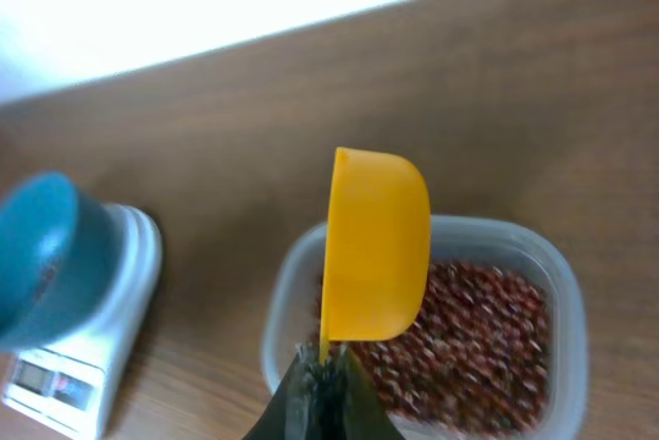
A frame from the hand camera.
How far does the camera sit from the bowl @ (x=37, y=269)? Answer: 428 mm.
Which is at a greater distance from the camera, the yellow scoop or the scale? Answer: The scale.
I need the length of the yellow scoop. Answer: 53 mm.
